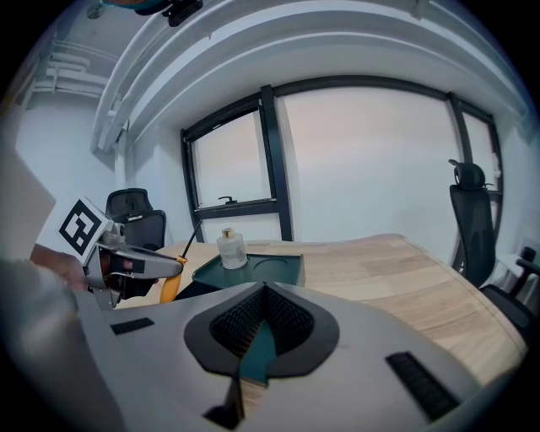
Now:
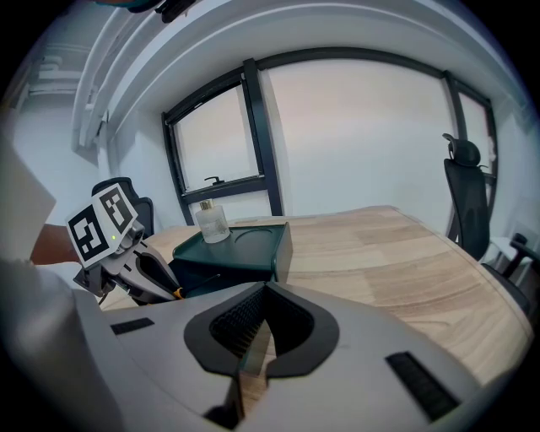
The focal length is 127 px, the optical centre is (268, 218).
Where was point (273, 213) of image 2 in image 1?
[283, 237]
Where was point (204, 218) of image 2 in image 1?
[225, 246]
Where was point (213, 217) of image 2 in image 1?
[234, 245]
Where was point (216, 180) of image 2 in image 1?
[229, 199]
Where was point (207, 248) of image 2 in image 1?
[225, 273]
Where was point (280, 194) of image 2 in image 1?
[291, 218]
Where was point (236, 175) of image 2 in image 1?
[249, 197]
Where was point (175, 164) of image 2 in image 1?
[190, 180]
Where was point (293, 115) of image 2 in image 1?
[306, 142]
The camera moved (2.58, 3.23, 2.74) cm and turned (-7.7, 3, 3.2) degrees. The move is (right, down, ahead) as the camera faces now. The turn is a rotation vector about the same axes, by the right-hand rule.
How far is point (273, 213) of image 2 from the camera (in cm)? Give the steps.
Match in image 1: (283, 237)
Lens distortion: small
Without the rotation = (283, 237) rotated by (7.7, -3, -3.2) degrees = (277, 219)
Shift in y = 219 − 213 = 6 px, too small to triangulate
Depth by eye ≈ 85.3 cm
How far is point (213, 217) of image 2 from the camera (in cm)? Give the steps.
Match in image 1: (234, 245)
Lens distortion: small
Without the rotation = (234, 245) rotated by (7.7, -3, -3.2) degrees = (229, 230)
Shift in x = 229 − 213 = 16 px
Pixels from centre = 229 − 268 = -39 px
Depth = (focal length × move right − pixels from centre × move ahead) ÷ shift = (127 × 2.58 − (-39) × 2.74) ÷ 16 = (327.66 − (-106.86)) ÷ 16 = 434.52 ÷ 16 = 27.2 cm
